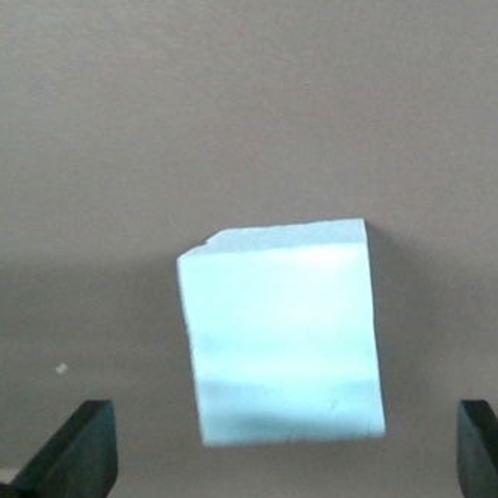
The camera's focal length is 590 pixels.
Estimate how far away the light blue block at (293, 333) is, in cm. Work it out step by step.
True size: about 5.5 cm
Edge pixels: (191, 343), (373, 326)
Size in pixels = sqrt((373 - 191)^2 + (343 - 326)^2) = 183 px
Depth = focal length * true size / size in pixels = 590 * 5.5 / 183 = 17.7 cm
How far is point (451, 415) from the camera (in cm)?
23.7
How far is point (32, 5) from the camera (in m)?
0.225
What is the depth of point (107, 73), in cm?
22.7
